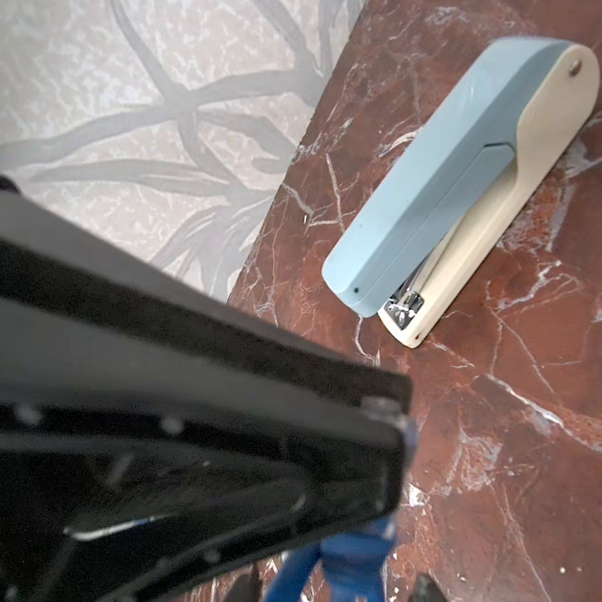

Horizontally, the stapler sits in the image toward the right.
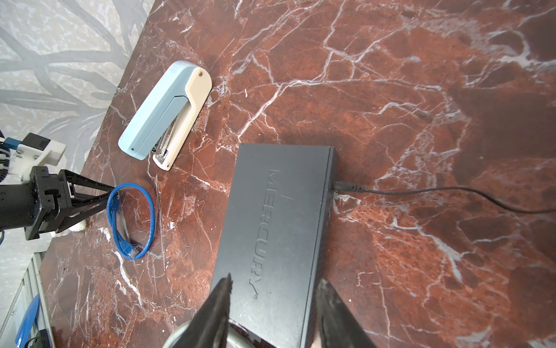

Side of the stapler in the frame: left.
